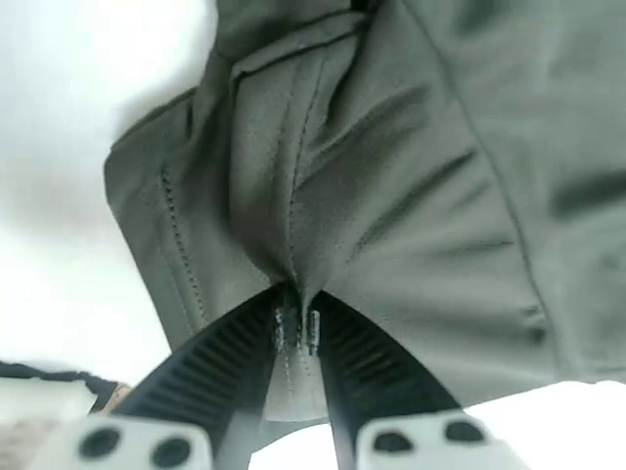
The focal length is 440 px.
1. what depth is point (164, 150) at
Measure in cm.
~12.2 cm
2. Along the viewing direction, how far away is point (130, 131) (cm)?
~12.4 cm
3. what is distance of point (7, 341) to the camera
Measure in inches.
~6.0 in
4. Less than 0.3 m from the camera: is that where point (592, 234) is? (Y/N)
Y
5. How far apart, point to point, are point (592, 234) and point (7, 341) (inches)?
~7.7 in
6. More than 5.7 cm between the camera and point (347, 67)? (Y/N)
Y
